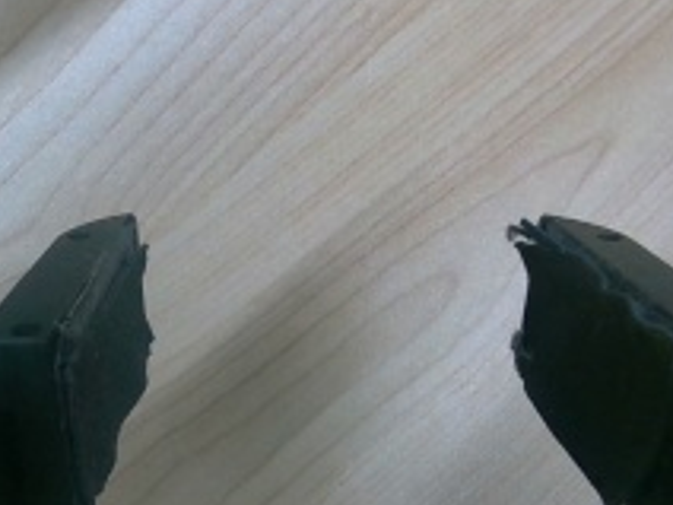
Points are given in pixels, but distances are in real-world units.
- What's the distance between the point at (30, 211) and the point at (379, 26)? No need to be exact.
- 86 mm
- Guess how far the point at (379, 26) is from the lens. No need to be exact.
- 157 mm
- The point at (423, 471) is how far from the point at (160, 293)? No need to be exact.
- 67 mm
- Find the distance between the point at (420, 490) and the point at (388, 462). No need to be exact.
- 9 mm
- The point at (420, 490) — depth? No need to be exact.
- 145 mm
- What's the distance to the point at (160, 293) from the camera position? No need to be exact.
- 140 mm
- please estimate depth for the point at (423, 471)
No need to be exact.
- 145 mm
